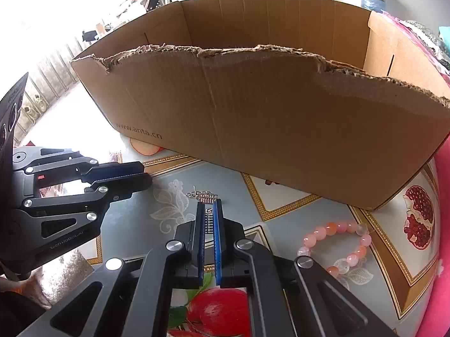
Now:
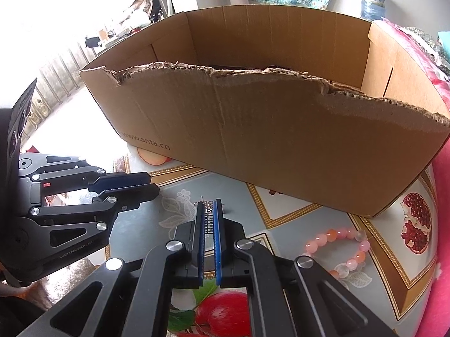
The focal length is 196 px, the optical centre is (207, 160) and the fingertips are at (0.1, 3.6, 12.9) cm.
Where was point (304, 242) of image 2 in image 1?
[302, 235]
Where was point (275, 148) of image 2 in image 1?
[273, 137]
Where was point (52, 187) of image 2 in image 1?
[46, 179]
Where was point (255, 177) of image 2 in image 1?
[250, 166]
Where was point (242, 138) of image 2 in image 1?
[237, 125]
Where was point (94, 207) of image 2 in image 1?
[85, 198]
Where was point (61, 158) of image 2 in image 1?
[55, 150]
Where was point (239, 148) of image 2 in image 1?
[234, 137]
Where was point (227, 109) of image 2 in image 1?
[217, 92]
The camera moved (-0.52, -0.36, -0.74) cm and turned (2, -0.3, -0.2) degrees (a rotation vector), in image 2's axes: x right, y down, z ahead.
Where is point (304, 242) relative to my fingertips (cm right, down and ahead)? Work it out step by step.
Same point in image 1: (302, 235)
Lens distortion: too large to triangulate
Depth by eye ~ 12.8 cm
Right of the camera ~ 7.5 cm
Down from the camera ~ 6.3 cm
Offset = (right, down, depth) - fingertips = (7.5, 6.3, 12.8) - (0.1, 3.6, 12.9) = (7.4, 2.7, -0.1) cm
Would the fingertips close on that exact spot? no
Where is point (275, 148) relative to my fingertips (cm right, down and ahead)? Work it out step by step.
Same point in image 1: (273, 137)
Lens distortion: small
Corrected for the turn = (273, 137) rotated by (-2, 0.3, 0.2) degrees = (274, 144)
Parallax in y = 144 - 148 = -4 px, too small to triangulate
Depth by eye ~ 11.7 cm
Right of the camera ~ 4.3 cm
Down from the camera ~ -0.7 cm
Offset = (right, down, depth) - fingertips = (4.3, -0.7, 11.7) - (0.1, 3.6, 12.9) = (4.2, -4.3, -1.2) cm
Would the fingertips close on that exact spot? no
